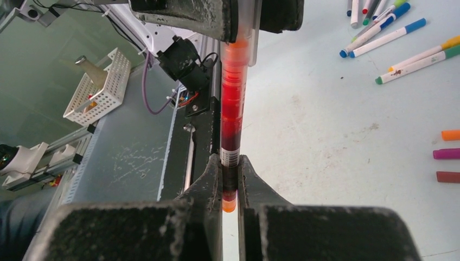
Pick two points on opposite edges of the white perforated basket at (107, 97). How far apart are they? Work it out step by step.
True size ≈ 32.7 cm
Edges: (84, 125), (120, 52)
Size in pixels = √((120 − 84)² + (125 − 52)²) = 81 px
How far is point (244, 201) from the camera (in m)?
0.078
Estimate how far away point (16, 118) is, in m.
1.479
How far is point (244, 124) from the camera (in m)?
0.480
